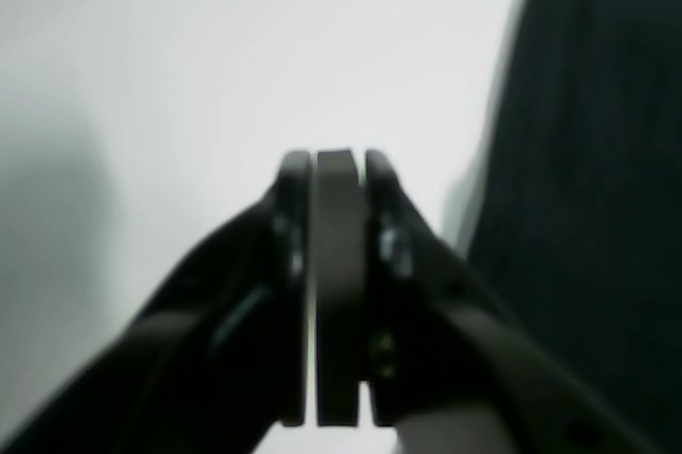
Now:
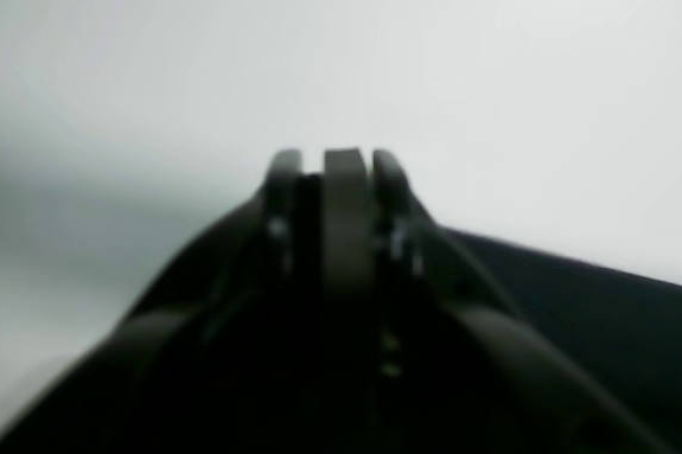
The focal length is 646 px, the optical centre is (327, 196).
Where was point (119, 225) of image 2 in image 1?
hidden
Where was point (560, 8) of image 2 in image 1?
out of view
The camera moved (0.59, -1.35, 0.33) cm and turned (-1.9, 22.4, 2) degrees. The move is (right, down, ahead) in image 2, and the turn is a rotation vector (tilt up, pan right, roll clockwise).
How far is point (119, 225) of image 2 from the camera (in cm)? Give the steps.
Same point in image 1: hidden, so can't triangulate
Depth ≈ 23.2 cm
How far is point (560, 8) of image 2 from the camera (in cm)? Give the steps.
Same point in image 1: out of view, so can't triangulate
Depth ≈ 29.5 cm
